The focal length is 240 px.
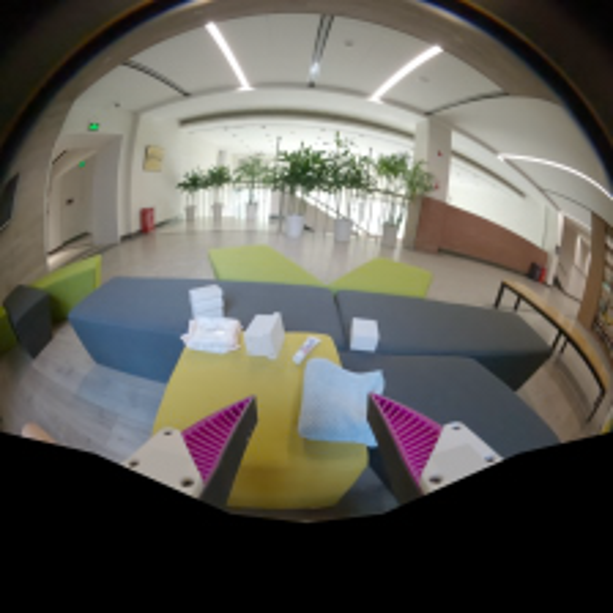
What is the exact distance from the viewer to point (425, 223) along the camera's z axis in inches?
168.97

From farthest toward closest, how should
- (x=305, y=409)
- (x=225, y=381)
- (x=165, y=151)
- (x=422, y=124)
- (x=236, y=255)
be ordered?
(x=165, y=151)
(x=422, y=124)
(x=236, y=255)
(x=225, y=381)
(x=305, y=409)

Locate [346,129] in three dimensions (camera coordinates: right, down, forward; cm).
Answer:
(100.9, -452.9, 485.7)

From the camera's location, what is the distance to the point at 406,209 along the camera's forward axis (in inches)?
179.21

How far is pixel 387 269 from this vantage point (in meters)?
1.572

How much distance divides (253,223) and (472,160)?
21.000ft

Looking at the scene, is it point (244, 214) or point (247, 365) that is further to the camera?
point (244, 214)

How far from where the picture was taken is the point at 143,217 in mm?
4211

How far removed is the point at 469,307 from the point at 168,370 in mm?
1546

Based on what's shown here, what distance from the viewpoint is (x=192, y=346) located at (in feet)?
1.895

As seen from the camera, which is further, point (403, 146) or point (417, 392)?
point (403, 146)

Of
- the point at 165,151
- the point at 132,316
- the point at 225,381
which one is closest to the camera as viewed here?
the point at 225,381

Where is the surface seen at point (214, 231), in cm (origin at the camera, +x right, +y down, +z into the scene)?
(-188.9, -153.5, 449.7)

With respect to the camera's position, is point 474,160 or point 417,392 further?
point 474,160

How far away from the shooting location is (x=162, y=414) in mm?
405

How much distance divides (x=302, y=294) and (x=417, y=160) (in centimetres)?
494.2

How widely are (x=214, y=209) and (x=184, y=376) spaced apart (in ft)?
19.957

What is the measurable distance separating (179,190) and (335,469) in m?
7.259

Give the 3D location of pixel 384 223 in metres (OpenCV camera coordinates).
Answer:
(1.570, -1.682, 4.477)

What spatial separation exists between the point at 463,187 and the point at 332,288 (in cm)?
667.8

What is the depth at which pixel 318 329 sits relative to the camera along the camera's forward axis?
82.8cm

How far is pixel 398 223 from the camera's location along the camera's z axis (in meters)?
4.555

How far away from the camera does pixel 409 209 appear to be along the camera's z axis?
4456mm
